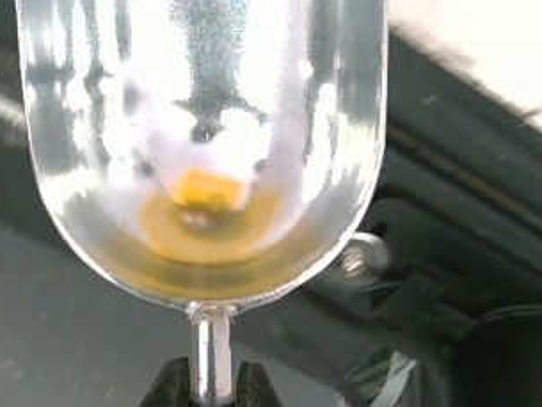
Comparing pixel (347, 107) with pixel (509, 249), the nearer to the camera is pixel (347, 107).
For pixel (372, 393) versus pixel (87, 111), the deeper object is pixel (372, 393).
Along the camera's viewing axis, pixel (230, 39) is four inches out.
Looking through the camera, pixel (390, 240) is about eleven inches away.
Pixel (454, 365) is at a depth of twelve inches.
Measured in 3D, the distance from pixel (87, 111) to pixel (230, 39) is one inch.
